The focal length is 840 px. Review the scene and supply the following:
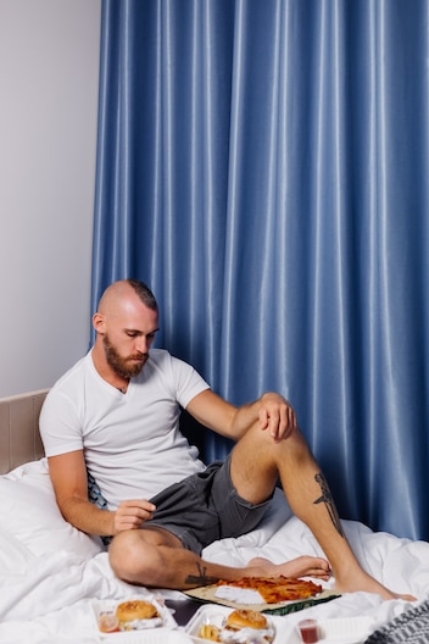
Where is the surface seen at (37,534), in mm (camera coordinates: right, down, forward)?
(-419, 503, 1992)

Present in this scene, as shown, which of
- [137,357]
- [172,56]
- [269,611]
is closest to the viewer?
[269,611]

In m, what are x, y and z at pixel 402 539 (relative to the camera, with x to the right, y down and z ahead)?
(0.50, 0.58, 2.24)

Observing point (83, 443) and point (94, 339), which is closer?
point (83, 443)

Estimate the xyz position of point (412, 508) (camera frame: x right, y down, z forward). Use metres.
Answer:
(0.54, 0.51, 2.29)

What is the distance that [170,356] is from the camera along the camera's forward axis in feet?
8.02

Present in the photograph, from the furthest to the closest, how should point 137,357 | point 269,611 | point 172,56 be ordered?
1. point 172,56
2. point 137,357
3. point 269,611

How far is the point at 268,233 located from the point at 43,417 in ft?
2.78

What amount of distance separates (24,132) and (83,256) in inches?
18.5

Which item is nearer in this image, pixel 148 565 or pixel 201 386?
pixel 148 565

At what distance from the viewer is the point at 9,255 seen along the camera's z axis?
248 cm

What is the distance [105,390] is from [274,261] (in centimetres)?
65

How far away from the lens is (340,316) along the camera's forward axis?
237 centimetres

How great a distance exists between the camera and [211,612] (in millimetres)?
1705

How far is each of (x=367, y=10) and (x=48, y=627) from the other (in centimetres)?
177

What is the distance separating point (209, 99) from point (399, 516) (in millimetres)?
1352

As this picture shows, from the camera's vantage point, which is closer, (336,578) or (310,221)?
(336,578)

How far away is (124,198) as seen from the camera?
274 cm

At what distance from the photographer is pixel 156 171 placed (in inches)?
108

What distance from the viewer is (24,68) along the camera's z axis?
8.19 ft

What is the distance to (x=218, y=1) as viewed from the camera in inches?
101

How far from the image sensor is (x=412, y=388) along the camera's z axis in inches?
90.1

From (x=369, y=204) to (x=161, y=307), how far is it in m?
0.78
